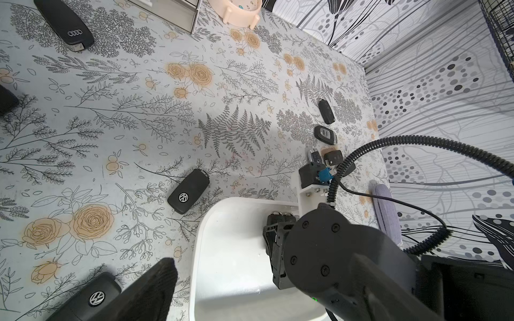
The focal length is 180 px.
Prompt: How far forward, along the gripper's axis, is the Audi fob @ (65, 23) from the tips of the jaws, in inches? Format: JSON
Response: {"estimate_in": 8.6}

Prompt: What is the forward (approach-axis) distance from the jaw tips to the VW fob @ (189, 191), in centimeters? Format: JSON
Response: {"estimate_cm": 15.7}

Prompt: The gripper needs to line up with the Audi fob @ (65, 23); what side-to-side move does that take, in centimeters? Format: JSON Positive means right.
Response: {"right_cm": -24.9}

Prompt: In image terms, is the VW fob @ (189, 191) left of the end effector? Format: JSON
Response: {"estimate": true}

